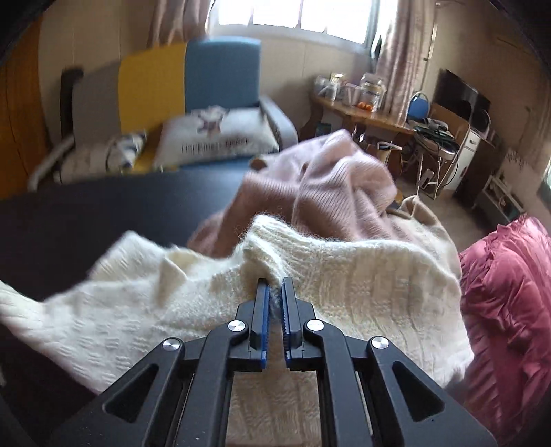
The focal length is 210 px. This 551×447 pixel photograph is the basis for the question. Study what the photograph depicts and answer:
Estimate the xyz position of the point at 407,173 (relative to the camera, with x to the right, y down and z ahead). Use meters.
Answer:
(1.100, -0.463, 1.423)

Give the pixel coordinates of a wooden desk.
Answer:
(361,113)

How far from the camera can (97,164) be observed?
653 mm

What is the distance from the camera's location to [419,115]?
1.18 meters

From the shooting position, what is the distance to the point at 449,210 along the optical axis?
4.386ft

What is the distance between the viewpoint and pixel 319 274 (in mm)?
129

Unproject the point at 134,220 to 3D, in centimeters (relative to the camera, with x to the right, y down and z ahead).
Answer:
(-23.9, -1.7, 31.4)

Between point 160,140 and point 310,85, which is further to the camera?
point 310,85

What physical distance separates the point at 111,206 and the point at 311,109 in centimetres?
133.1

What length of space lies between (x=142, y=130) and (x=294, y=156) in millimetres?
957

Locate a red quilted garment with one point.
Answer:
(510,292)

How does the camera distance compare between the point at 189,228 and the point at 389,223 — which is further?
the point at 189,228

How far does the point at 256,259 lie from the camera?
0.12 meters

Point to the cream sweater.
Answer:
[120,309]

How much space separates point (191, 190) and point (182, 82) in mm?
821

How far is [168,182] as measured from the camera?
39.1 cm

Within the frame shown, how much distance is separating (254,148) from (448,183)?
1.76m

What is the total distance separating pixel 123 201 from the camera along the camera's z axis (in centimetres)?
34.5

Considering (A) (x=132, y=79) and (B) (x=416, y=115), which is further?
(B) (x=416, y=115)

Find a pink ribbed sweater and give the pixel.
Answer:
(326,192)

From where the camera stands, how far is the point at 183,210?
1.106 ft
